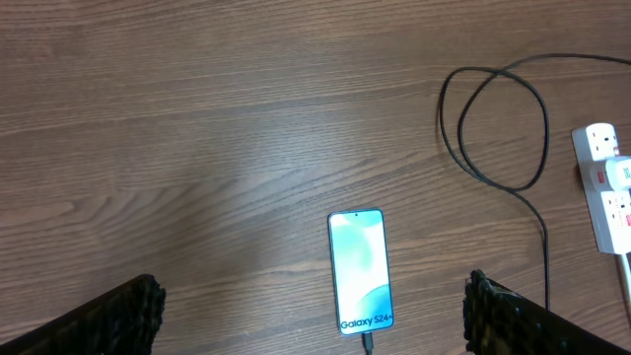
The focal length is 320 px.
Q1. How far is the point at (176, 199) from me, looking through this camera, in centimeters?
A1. Around 39 centimeters

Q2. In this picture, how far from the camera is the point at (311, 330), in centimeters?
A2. Around 41 centimeters

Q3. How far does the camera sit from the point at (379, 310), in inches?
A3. Around 17 inches

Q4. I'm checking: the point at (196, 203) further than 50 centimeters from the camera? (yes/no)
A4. No

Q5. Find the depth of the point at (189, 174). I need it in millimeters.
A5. Around 395 millimeters

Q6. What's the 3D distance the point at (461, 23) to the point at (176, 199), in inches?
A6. Around 19 inches

